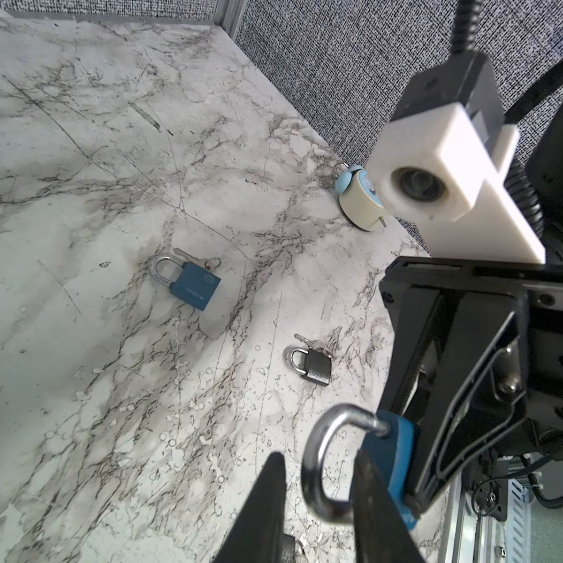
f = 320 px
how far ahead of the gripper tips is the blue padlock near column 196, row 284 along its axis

21.1 cm.

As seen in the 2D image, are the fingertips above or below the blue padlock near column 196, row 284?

Below.

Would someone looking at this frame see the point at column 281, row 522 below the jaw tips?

Yes.

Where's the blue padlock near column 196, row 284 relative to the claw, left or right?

Left.

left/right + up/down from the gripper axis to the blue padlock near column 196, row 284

Left 11.2 cm, down 4.4 cm.

